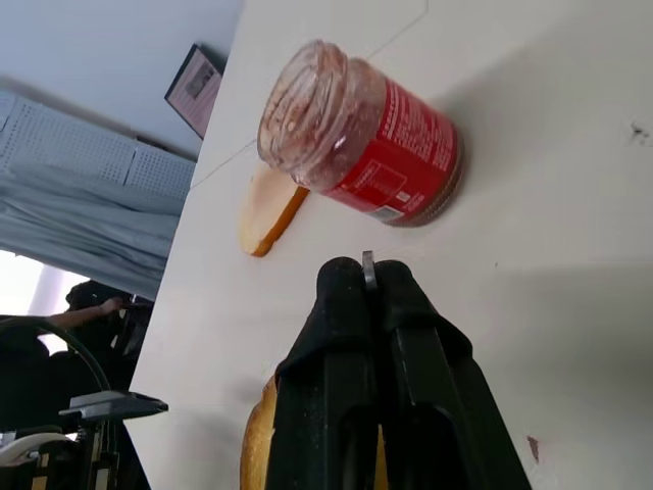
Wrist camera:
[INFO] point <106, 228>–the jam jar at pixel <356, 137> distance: 1470 millimeters
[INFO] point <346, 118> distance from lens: 160 millimeters
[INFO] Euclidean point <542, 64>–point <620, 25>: 29 millimeters
